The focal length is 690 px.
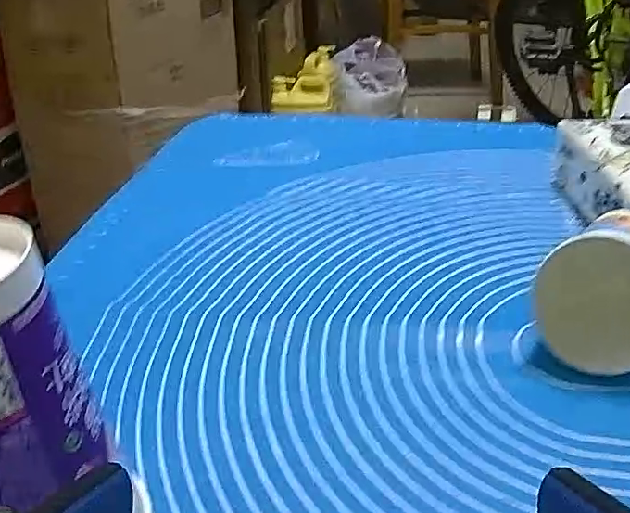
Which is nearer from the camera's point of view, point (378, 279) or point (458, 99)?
point (378, 279)

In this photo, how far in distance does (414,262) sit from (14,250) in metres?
0.269

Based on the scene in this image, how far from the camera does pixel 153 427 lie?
0.300 metres

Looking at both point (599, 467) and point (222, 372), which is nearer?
point (599, 467)

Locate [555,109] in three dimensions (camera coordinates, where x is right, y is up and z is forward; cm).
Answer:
(60.6, 38.0, 166.1)

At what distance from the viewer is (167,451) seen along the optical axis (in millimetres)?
286

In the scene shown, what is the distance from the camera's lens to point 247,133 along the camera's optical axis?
62.3cm

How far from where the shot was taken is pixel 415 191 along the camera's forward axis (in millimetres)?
497

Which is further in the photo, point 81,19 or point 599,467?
point 81,19

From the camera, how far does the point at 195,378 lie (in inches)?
12.90

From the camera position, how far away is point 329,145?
59.0 cm

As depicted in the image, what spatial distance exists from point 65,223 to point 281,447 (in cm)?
99.1

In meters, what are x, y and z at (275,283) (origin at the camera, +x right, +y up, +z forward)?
(-0.023, -0.015, 0.401)

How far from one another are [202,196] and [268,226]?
7.6cm

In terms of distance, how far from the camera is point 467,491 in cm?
25.7

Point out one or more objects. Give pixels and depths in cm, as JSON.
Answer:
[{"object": "desk", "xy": [338, 222], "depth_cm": 46.4}]

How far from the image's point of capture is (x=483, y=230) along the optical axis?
44.3cm

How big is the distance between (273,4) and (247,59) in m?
0.230
